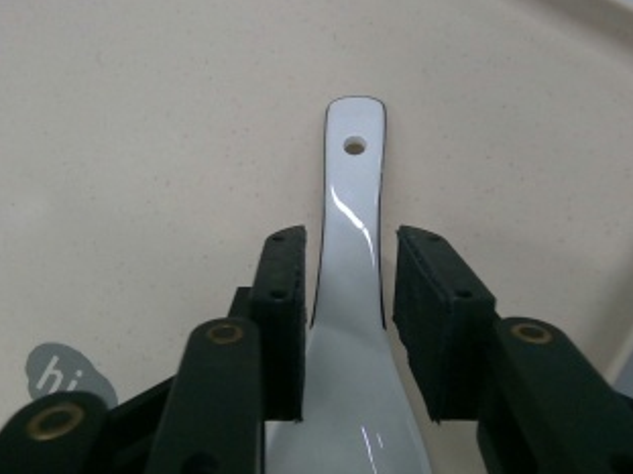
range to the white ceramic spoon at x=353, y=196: 4.3 inches
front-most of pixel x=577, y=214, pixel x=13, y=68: pixel x=577, y=214
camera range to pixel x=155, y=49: 5.7 inches
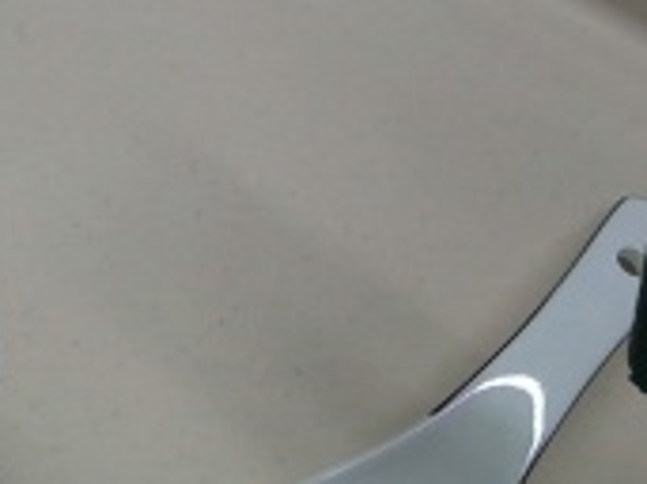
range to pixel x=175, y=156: 7.0 inches
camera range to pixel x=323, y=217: 6.9 inches
